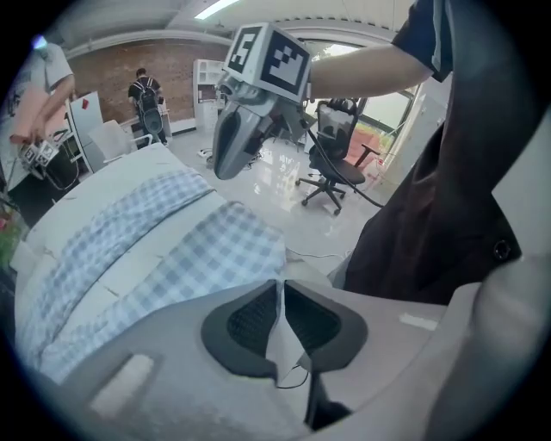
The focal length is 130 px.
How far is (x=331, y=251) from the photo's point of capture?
42.06 inches

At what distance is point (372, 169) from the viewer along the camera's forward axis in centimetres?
189.7

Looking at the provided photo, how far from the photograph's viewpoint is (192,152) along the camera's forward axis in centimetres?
194.7

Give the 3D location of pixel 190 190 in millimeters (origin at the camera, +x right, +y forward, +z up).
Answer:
(-157, 206, 44)

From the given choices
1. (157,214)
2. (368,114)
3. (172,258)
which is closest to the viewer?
(172,258)

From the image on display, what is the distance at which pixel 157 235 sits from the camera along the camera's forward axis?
142mm

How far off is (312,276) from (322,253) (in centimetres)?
98.7

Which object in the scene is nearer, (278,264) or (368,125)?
(278,264)

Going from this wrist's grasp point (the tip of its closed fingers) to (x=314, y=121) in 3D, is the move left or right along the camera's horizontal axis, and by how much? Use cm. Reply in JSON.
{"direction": "right", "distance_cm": 5.6}

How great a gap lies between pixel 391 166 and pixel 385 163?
0.647 ft

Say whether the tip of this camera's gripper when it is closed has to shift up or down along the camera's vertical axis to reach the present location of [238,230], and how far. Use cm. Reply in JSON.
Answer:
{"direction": "up", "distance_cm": 3.3}

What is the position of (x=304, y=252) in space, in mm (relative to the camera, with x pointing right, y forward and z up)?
(214, 1025, -305)

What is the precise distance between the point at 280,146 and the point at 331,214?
6.405 ft

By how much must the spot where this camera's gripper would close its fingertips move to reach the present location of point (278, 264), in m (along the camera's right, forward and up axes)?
(-0.007, 0.036, -0.004)

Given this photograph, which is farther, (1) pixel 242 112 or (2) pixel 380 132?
(2) pixel 380 132

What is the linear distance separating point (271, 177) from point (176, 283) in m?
1.70

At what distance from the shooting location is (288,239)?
1089mm

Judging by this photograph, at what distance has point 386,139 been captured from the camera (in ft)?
6.34

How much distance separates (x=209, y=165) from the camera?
1.70 m

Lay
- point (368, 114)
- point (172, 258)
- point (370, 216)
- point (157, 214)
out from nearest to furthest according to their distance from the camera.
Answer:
point (172, 258) < point (157, 214) < point (370, 216) < point (368, 114)

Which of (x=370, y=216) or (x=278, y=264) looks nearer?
(x=278, y=264)

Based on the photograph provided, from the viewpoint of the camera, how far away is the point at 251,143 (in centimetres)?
14.9

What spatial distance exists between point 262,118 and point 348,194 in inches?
75.51

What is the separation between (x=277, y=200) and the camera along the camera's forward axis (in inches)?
55.25

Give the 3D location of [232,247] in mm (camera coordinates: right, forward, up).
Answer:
(-56, 153, -40)

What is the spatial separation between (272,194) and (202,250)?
1346mm

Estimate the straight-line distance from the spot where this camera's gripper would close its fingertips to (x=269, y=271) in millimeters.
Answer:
37
